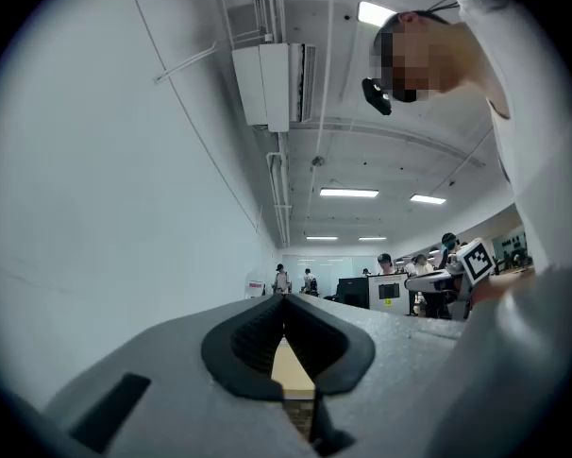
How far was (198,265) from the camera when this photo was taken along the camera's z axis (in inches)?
40.84

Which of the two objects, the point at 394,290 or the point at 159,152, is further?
the point at 394,290

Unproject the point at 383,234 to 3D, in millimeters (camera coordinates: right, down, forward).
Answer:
(4529, 284, 5884)

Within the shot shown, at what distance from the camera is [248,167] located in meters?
2.267

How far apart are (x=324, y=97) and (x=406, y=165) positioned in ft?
9.804

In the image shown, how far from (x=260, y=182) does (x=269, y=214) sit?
140.5 cm

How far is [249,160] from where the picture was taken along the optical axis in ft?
7.501

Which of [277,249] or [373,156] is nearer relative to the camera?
[373,156]

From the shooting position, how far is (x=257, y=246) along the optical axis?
3046 mm

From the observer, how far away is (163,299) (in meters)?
0.643

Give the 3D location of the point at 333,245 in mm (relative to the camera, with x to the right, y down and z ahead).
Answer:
(2048, 735, 5937)

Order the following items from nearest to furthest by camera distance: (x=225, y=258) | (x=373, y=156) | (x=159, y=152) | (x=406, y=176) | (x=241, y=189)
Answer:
(x=159, y=152), (x=225, y=258), (x=241, y=189), (x=373, y=156), (x=406, y=176)

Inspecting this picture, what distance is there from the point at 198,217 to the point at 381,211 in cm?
594.5

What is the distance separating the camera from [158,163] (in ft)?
1.899

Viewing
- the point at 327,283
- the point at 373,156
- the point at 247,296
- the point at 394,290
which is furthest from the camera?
the point at 327,283

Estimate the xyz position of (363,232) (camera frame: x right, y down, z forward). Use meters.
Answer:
(3.520, 0.184, 5.995)

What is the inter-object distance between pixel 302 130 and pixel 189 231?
2.300m

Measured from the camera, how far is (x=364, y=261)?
5.705m

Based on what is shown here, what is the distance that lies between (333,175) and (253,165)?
2.039 meters

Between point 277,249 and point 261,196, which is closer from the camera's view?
point 261,196

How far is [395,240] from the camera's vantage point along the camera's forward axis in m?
5.712

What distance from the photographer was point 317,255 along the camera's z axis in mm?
5871

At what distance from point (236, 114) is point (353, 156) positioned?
250.7cm
